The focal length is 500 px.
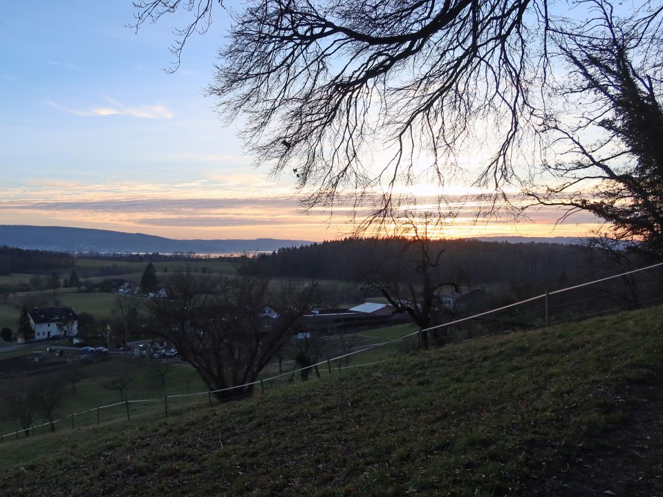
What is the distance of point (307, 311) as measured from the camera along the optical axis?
992 inches

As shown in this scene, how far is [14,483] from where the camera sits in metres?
7.29

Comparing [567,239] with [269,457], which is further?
[567,239]

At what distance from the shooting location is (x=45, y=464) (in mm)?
8134

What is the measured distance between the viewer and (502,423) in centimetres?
488

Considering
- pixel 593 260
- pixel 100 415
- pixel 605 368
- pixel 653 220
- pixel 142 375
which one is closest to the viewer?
pixel 605 368

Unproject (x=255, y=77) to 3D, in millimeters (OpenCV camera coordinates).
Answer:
(-784, -1768, 5181)

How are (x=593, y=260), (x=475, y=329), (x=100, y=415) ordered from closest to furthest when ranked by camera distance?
(x=593, y=260), (x=475, y=329), (x=100, y=415)

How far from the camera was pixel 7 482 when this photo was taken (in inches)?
292

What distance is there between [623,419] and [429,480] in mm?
1957

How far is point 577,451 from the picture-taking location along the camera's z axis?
4.09 meters

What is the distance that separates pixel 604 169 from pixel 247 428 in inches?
491

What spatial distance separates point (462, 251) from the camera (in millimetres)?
20215

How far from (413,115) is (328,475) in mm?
3843

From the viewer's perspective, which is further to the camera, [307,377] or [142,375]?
[142,375]

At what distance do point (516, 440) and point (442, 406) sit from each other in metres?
1.67

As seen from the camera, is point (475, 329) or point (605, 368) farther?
point (475, 329)

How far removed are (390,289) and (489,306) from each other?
7.71m

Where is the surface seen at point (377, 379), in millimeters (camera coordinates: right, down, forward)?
(786, 2230, 8565)

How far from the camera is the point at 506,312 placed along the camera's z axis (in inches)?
823

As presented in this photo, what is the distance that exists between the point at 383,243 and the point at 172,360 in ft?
124

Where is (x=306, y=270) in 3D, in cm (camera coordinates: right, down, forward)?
(-133, 118, 2693)

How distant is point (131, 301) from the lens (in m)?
34.0
